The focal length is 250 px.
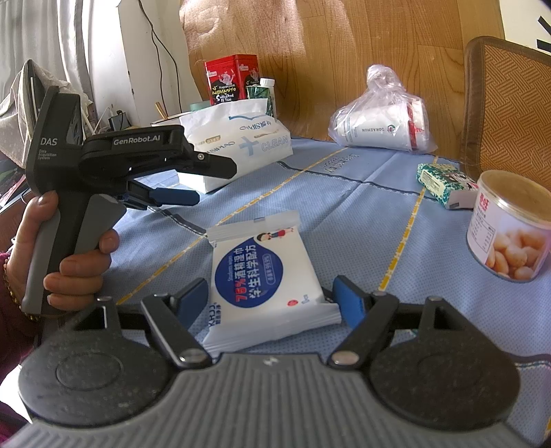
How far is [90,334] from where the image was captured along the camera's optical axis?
5.5cm

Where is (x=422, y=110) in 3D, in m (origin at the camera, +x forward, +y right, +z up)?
(0.275, 0.201, 0.151)

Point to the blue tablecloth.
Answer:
[362,221]

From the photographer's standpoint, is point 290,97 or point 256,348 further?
point 290,97

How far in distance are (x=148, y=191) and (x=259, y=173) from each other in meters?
0.130

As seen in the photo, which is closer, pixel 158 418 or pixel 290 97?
pixel 158 418

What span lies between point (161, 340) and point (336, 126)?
0.370 m

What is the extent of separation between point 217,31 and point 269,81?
25.5 cm

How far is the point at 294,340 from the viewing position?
10.7cm

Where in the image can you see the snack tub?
[510, 231]

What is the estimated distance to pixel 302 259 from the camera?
135mm

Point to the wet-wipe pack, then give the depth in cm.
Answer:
[267, 276], 12.8 cm

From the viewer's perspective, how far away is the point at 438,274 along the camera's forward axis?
5.13 inches

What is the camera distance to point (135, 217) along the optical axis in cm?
26.0

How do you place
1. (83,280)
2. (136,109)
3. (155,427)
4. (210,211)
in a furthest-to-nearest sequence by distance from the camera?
(136,109) > (210,211) > (83,280) > (155,427)

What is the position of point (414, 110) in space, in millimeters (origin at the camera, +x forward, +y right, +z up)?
(280, 191, 151)

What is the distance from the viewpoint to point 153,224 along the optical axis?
0.240 metres

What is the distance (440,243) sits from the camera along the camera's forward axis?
0.152 m

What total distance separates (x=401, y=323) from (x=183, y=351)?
0.234 feet

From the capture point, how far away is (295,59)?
42.1 cm
